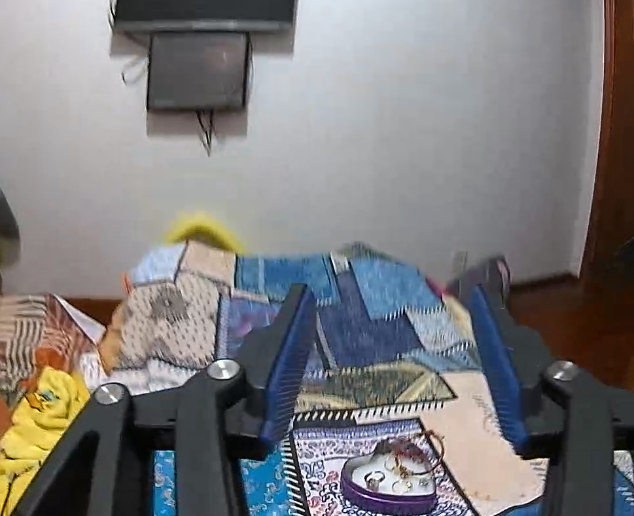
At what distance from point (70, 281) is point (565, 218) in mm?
2597

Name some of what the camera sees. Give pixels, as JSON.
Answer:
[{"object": "red-and-gold bracelet", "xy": [421, 444]}]

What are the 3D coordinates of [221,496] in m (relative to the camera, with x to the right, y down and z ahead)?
(-0.019, 0.042, 0.061)

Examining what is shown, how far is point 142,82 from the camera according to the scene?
1.367 meters

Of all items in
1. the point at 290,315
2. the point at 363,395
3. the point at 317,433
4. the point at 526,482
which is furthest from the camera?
the point at 363,395

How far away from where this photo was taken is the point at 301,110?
1522mm

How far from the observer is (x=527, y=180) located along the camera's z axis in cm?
183.9

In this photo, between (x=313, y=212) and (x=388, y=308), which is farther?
(x=313, y=212)

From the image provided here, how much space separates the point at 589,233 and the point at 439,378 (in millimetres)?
1924

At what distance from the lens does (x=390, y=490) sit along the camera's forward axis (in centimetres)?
36.8

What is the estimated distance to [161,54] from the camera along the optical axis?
50.19 inches

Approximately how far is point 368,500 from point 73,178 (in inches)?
63.25

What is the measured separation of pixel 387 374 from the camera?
2.131 ft

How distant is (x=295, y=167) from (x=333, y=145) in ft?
0.588

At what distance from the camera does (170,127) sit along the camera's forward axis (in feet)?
4.760

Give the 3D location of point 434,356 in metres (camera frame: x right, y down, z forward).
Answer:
(0.214, 0.191, 0.724)

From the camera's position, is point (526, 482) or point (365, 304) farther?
point (365, 304)

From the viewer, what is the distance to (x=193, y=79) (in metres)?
1.335
